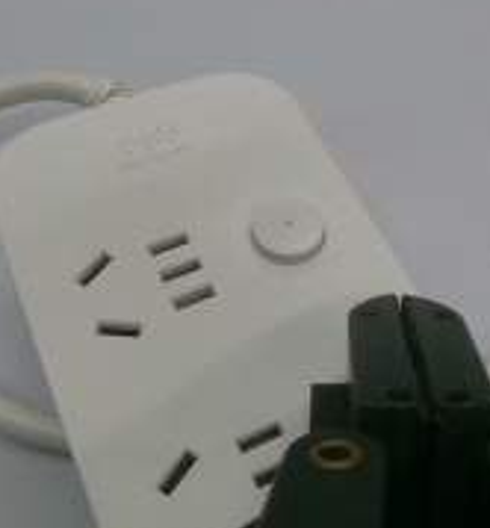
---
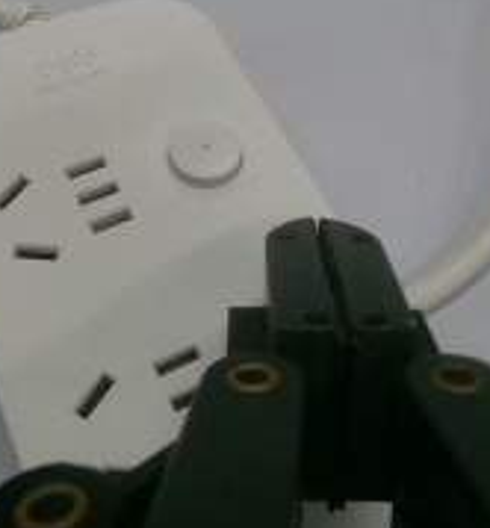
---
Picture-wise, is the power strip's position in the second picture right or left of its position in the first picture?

left

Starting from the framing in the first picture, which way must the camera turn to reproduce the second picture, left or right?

right

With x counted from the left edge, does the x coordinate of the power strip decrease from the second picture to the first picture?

no

